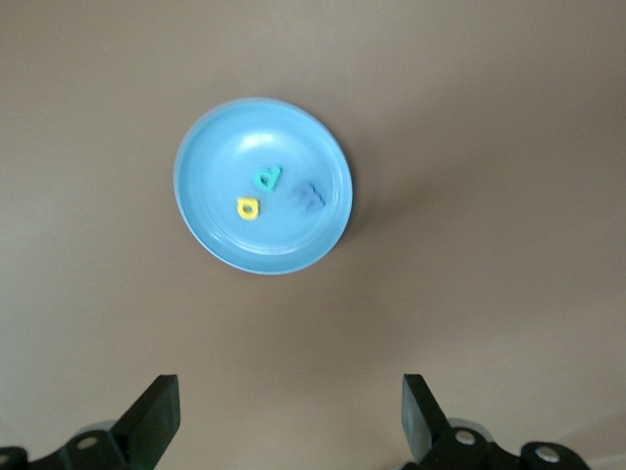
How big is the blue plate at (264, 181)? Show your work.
True size: about 20.0 cm
Edge pixels: (223, 104), (304, 266)
Size in the image = sqrt((304 - 223)^2 + (266 - 104)^2) = 181 px
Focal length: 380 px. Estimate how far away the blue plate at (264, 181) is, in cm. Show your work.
Distance from the camera = focal length * true size / size in the image = 380 * 20.0 / 181 = 42.0 cm
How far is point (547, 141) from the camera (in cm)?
39.9
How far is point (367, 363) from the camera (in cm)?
52.5
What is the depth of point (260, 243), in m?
0.460
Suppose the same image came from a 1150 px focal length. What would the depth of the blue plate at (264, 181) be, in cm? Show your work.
Distance from the camera = focal length * true size / size in the image = 1150 * 20.0 / 181 = 127.1 cm
